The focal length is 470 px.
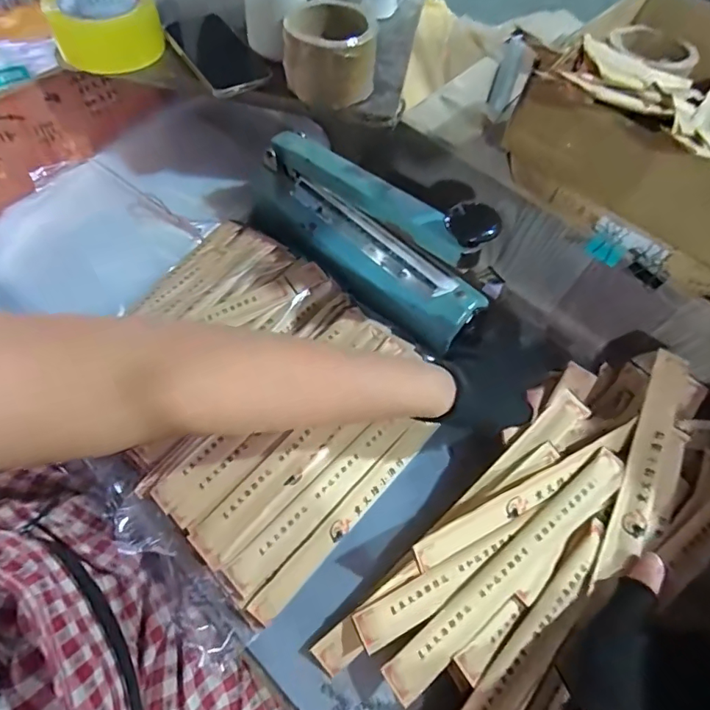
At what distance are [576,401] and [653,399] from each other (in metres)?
0.071

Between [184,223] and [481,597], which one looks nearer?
[481,597]

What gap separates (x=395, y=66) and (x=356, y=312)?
0.312 metres

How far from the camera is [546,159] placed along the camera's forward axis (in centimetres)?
48.2

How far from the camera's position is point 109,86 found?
1.849ft

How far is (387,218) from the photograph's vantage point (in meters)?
0.430

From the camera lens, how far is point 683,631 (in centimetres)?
37.0

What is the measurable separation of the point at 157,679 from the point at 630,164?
591 mm

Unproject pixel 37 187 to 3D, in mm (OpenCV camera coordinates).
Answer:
(-395, -209, 568)

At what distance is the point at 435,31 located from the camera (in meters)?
1.031

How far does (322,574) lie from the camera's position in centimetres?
41.8

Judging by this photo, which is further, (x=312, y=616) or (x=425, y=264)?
(x=425, y=264)

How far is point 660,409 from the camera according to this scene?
428mm

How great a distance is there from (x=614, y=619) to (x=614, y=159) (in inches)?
14.90

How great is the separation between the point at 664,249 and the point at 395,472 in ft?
1.092

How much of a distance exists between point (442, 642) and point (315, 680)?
0.354 feet

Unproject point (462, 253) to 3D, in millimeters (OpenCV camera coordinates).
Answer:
(91, -86, 395)

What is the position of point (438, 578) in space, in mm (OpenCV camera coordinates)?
(67, 180, 386)

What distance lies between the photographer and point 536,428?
42.6 centimetres

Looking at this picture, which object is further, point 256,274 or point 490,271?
point 490,271

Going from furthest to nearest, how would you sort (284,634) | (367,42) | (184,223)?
(184,223), (367,42), (284,634)

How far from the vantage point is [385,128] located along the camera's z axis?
1.692 ft

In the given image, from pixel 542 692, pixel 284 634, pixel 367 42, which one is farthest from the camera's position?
pixel 367 42
